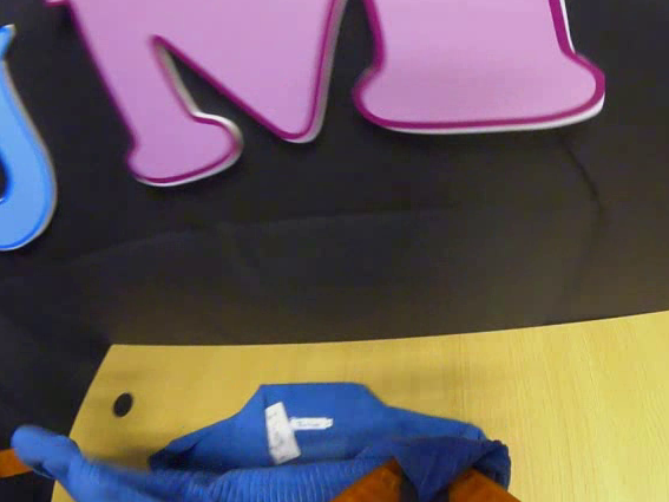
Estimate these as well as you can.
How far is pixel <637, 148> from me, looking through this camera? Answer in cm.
Its depth is about 20.5 cm.

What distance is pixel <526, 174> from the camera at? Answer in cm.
Approximately 25.5 cm.

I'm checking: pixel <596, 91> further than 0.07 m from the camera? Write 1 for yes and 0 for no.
1

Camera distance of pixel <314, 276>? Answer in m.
Looks like 0.395 m.

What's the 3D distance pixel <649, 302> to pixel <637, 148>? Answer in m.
Estimated: 0.276 m.

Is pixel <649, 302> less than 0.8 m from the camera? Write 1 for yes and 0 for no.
1

